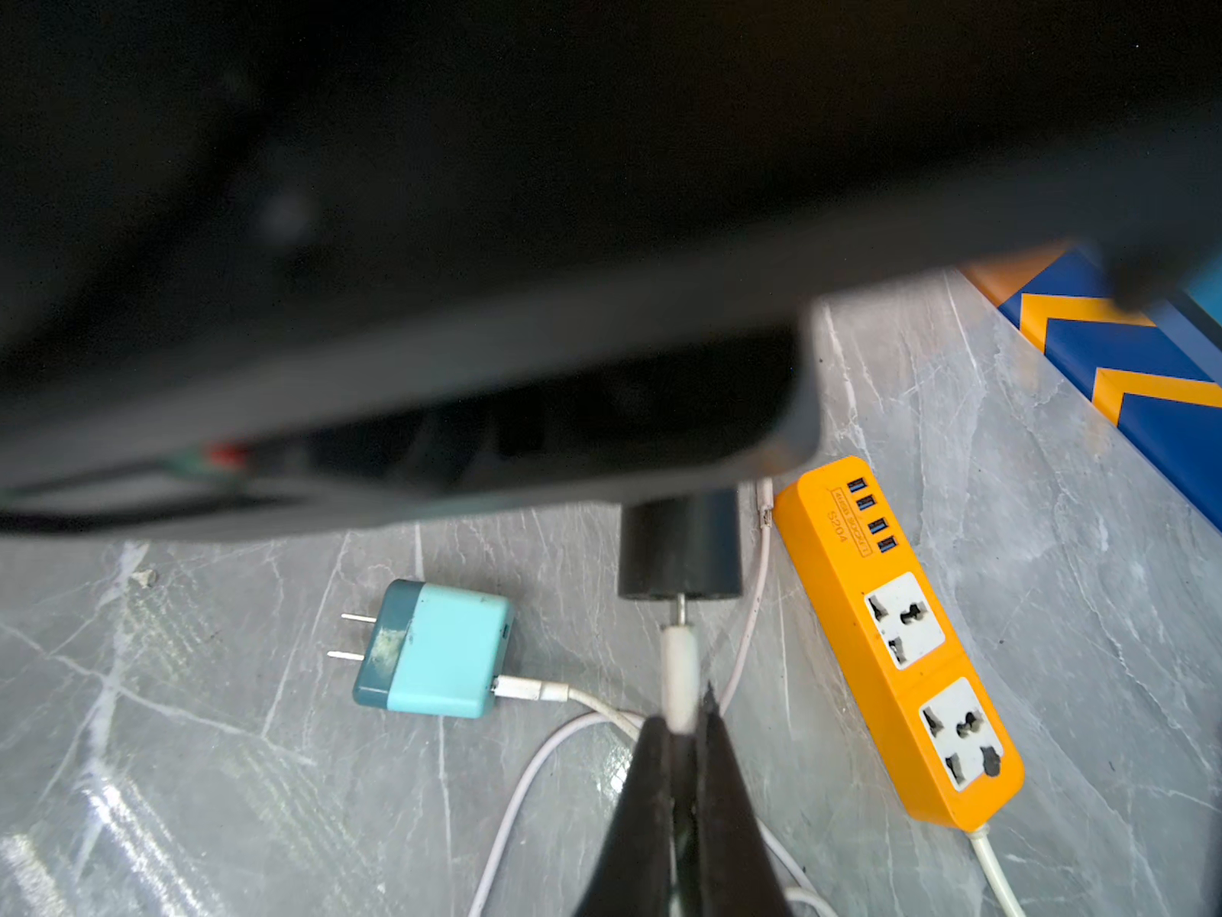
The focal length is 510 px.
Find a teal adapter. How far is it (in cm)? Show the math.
Pixel: (437, 641)
Edges: (369, 639), (502, 663)
Apparent size = sqrt((502 - 369)**2 + (663 - 639)**2) = 135 px
True size ~ 4.6 cm
Depth = focal length * true size / apparent size = 510 * 4.6 / 135 = 17.4 cm
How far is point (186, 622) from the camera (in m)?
0.190
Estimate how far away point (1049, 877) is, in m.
0.251
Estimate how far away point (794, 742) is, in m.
0.239
